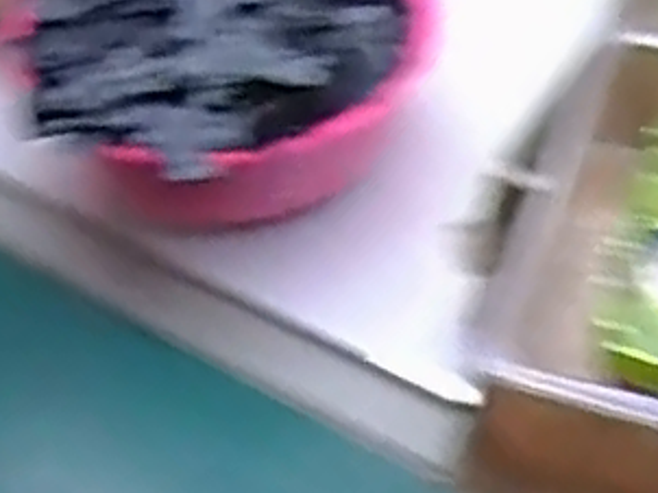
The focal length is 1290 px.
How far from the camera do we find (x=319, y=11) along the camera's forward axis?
54.1 centimetres

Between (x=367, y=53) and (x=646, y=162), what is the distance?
14.8 centimetres

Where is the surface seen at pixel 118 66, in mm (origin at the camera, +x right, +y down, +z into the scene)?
(-87, -75, 531)

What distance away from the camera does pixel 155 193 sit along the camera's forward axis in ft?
1.845

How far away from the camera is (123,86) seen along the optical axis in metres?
0.530

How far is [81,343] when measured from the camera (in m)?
0.552

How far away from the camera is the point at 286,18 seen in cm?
54.0

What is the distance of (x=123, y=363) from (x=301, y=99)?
13.4 cm

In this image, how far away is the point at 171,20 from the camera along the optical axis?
1.788 feet

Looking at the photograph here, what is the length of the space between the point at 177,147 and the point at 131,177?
48mm

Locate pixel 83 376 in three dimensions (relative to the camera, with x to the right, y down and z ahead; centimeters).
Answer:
(-10.3, 5.4, 54.8)

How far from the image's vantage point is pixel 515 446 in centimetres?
35.0

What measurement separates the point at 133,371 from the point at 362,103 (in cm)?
14.7

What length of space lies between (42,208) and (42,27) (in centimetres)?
10.7

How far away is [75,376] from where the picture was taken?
1.801 ft

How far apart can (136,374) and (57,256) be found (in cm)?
12.8

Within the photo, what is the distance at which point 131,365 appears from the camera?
54.3 centimetres

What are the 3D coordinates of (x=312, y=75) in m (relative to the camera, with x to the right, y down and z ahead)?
(-0.007, -0.069, 0.518)
